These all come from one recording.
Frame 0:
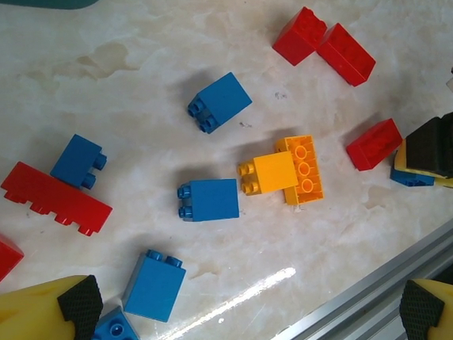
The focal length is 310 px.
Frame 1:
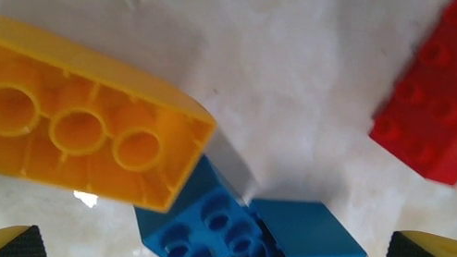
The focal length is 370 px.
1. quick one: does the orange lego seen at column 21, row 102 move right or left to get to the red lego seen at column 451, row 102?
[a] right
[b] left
[a] right
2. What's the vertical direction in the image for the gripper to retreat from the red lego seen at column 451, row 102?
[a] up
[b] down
[b] down
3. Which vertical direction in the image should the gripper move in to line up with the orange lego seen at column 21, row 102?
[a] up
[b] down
[a] up
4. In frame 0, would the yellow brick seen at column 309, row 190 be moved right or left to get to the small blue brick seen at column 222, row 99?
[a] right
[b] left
[b] left
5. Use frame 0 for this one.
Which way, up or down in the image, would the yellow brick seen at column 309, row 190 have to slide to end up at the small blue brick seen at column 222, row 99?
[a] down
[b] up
[b] up
